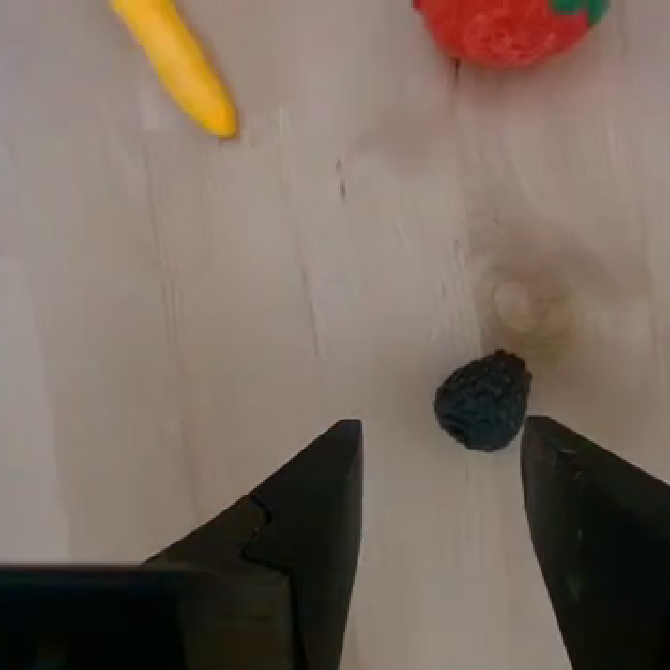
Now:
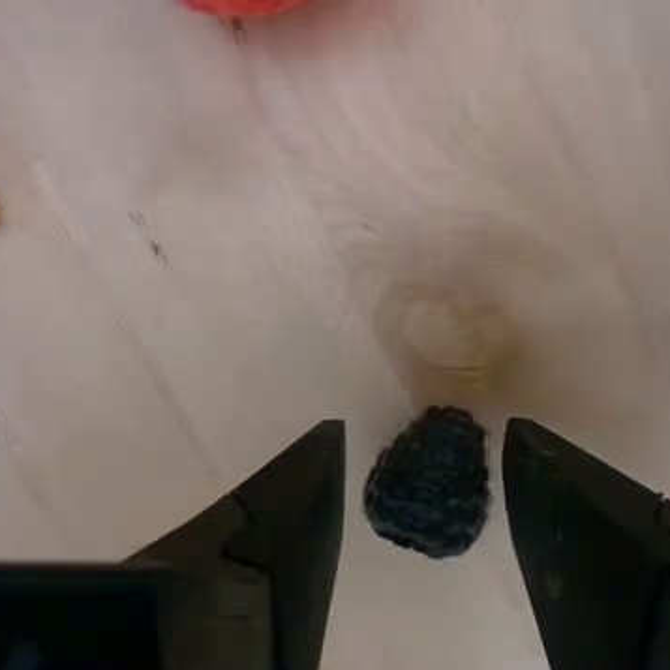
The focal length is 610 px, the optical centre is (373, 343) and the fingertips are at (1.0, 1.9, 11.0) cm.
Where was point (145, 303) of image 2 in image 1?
[318, 225]
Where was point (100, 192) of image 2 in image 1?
[318, 139]
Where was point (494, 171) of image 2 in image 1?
[588, 207]
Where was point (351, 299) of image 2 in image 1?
[466, 266]
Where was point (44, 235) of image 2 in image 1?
[266, 155]
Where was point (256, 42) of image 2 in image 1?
[463, 83]
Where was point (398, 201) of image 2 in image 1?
[520, 209]
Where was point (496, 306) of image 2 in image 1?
[561, 299]
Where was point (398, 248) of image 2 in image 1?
[508, 241]
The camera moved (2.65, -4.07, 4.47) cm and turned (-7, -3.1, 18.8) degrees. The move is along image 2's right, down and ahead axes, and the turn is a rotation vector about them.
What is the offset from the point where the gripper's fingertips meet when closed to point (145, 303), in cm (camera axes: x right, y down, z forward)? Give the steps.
Same point in image 1: (318, 225)
Lens distortion: small
With the camera's turn undone = (318, 225) rotated by (7, 3.1, -18.8) degrees = (301, 167)
Shift in x = 301 - 145 = 156 px
Pixels from centre = 301 - 373 = -72 px
Depth = (focal length · move right - pixels from centre · move ahead) / shift = (610 · 2.65 - (-72) · 4.47) / 156 = (1616.5 - (-321.84)) / 156 = 1938.34 / 156 = 12.4 cm
Right of the camera = (x - centre x) · depth / focal length = (145 - 373) · 12.4 / 610 = -4.6 cm
Down from the camera = (y - centre y) · depth / focal length = (303 - 343) · 12.4 / 610 = -0.8 cm
From the fingertips = (right, down, depth) - fingertips = (-4.6, -0.8, 12.4) - (1.0, 1.9, 11.0) = (-5.6, -2.7, 1.4) cm
If I closed now, would that point be between the fingertips? no
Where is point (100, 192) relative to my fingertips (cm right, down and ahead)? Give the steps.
Same point in image 1: (318, 139)
Lens distortion: small
With the camera's turn undone = (318, 139) rotated by (7, 3.1, -18.8) degrees = (271, 80)
Shift in x = 271 - 100 = 171 px
Pixels from centre = 271 - 373 = -102 px
Depth = (focal length · move right - pixels from centre · move ahead) / shift = (610 · 2.65 - (-102) · 4.47) / 171 = (1616.5 - (-455.94)) / 171 = 2072.44 / 171 = 12.1 cm
Right of the camera = (x - centre x) · depth / focal length = (100 - 373) · 12.1 / 610 = -5.4 cm
Down from the camera = (y - centre y) · depth / focal length = (192 - 343) · 12.1 / 610 = -3.0 cm
From the fingertips = (right, down, depth) - fingertips = (-5.4, -3.0, 12.1) - (1.0, 1.9, 11.0) = (-6.4, -4.9, 1.1) cm
If I closed now, would that point be between the fingertips? no
